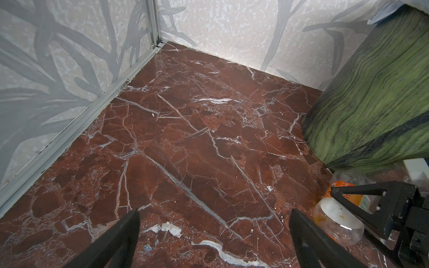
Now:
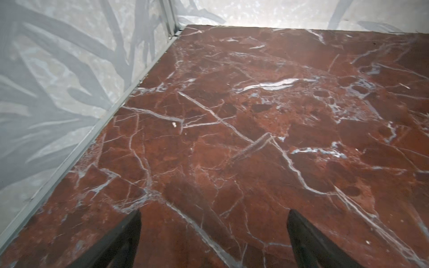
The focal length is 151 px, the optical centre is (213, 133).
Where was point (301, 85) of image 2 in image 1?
[232, 103]
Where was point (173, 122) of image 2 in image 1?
[152, 113]
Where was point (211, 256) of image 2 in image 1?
[167, 179]
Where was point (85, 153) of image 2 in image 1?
[91, 124]
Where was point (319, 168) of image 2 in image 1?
[227, 147]
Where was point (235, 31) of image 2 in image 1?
[202, 56]
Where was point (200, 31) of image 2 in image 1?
[177, 50]
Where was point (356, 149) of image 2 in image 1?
[247, 140]
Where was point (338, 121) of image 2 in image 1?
[243, 126]
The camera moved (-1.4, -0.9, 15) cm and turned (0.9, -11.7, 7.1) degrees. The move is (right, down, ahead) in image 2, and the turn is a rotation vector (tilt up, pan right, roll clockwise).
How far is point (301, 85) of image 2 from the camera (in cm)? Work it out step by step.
In image 1: (232, 103)
Lens distortion: small
Without the rotation = (232, 103) rotated by (-0.9, 11.7, -7.1) degrees = (260, 100)
Parallax in x = 260 - 301 = -41 px
Pixels from centre = 260 - 213 = 47 px
Depth = (focal length * move right - pixels from centre * move ahead) / parallax = (151 * (-1.4) - 47 * 15) / (-41) = (-211.4 - 705) / (-41) = -916.4 / (-41) = 22.4 cm
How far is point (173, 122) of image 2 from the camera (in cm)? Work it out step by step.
In image 1: (152, 113)
Lens distortion: small
Without the rotation = (152, 113) rotated by (-0.9, 11.7, -7.1) degrees = (184, 122)
Parallax in x = 184 - 173 = 11 px
Pixels from centre = 184 - 213 = -29 px
Depth = (focal length * move right - pixels from centre * move ahead) / parallax = (151 * (-1.4) - (-29) * 15) / 11 = (-211.4 - (-435)) / 11 = 223.6 / 11 = 20.3 cm
